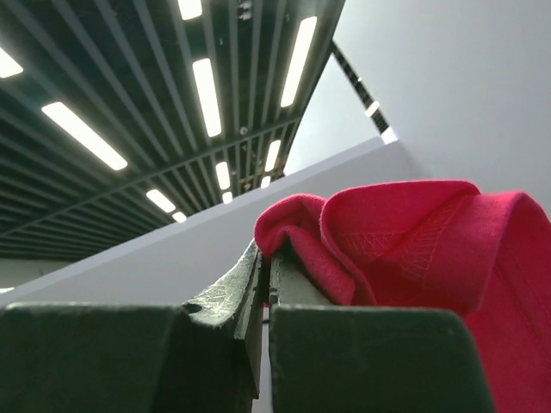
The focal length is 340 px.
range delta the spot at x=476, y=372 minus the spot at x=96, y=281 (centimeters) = -59.4
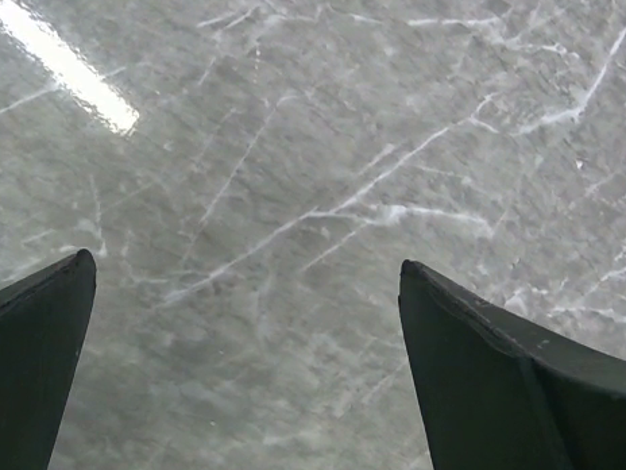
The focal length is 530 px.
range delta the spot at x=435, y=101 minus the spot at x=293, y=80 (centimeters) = 5.1
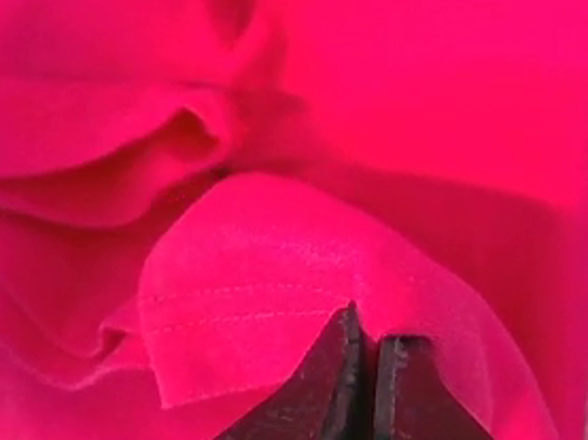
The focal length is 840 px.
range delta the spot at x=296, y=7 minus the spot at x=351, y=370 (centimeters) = 11.3
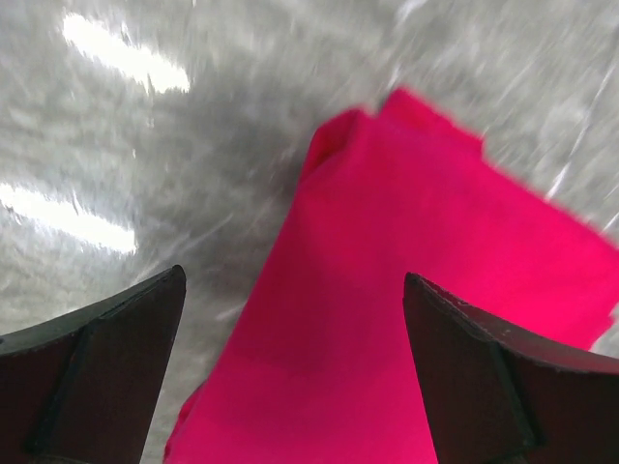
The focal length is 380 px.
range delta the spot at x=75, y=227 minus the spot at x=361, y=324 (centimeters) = -2.7
